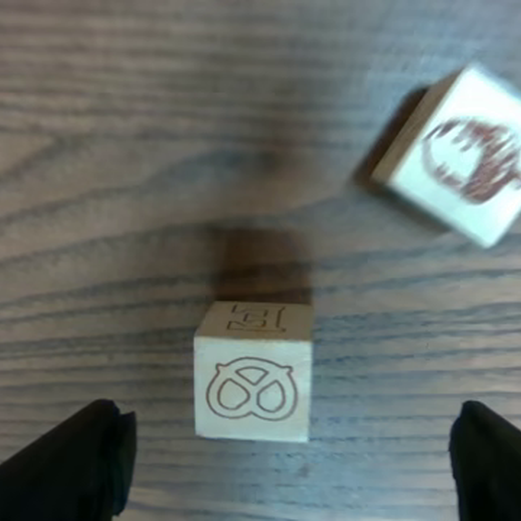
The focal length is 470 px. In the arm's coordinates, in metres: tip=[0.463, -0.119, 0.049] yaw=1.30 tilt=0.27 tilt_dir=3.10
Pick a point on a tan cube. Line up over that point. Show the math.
Tan cube: at (253, 337)
Spot straight below the gripper: (279, 376)
Gap right in the picture ≈ -0.006 m
Gap up in the picture ≈ 0.010 m
Picture right, in the arm's axes = (cos(yaw), sin(yaw)) = (cos(1.30), sin(1.30)) = (0.267, 0.964)
Picture up, in the arm's axes = (-sin(yaw), cos(yaw)) = (-0.964, 0.267)
Move = gap right × picture right + gap up × picture up = -0.006 × (0.267, 0.964) + 0.010 × (-0.964, 0.267) = (-0.011, -0.003) m
New position = tip + move = (0.463, -0.119) + (-0.011, -0.003) = (0.452, -0.122) m
Length of the move = √((-0.011)² + (-0.003)²) = 0.011 m
Lined up already (within 0.02 m)? 0.011 < 0.02, so yes
